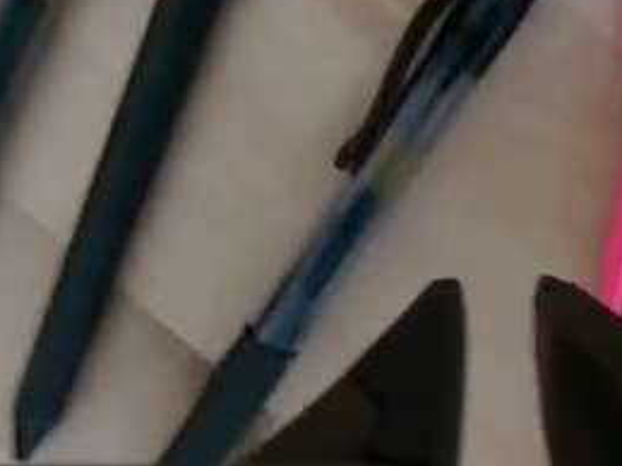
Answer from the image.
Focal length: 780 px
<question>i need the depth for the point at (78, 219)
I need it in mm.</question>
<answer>146 mm</answer>
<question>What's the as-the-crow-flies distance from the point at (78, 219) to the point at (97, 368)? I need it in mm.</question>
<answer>32 mm</answer>
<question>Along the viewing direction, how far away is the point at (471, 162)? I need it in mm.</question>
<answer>135 mm</answer>
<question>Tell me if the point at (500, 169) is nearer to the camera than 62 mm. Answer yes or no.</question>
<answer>no</answer>
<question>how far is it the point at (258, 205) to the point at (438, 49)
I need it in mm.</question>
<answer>44 mm</answer>
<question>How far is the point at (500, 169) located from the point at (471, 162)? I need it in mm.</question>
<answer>5 mm</answer>
